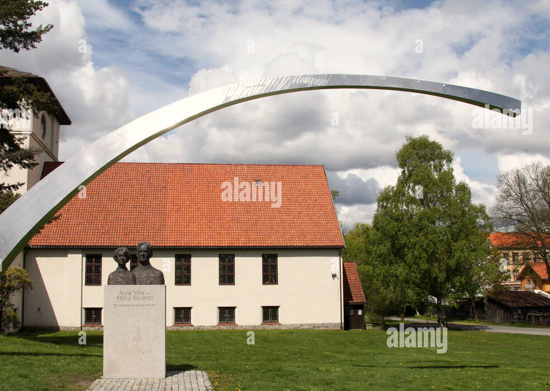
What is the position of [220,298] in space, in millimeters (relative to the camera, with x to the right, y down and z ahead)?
(-3063, 5805, 30363)

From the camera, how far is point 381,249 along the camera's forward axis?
109 ft

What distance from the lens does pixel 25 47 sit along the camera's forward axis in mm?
17524

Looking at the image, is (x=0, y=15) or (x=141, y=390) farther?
(x=0, y=15)

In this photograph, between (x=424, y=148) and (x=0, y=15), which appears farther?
(x=424, y=148)

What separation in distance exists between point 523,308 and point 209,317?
3288 centimetres

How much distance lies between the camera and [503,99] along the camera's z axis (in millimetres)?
11081

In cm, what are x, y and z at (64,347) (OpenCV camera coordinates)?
(-693, 500, 1739)

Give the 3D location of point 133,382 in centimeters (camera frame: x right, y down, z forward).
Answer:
(-274, 362, 1027)

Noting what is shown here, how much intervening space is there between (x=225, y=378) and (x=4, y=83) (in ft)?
41.0

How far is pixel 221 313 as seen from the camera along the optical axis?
30.4 m

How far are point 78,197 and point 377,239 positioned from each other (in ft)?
60.2

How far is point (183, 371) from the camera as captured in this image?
40.1 ft

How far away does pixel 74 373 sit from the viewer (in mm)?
10955

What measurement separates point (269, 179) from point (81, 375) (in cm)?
2484

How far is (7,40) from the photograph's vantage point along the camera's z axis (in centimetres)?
1703

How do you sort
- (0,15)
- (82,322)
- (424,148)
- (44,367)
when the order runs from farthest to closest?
1. (424,148)
2. (82,322)
3. (0,15)
4. (44,367)

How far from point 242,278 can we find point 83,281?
877 centimetres

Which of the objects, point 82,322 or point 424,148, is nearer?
point 82,322

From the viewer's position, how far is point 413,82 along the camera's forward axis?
11.6 meters

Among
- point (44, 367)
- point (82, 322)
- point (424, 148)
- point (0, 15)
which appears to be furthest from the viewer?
point (424, 148)

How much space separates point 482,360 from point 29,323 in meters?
23.2

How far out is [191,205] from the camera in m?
32.8
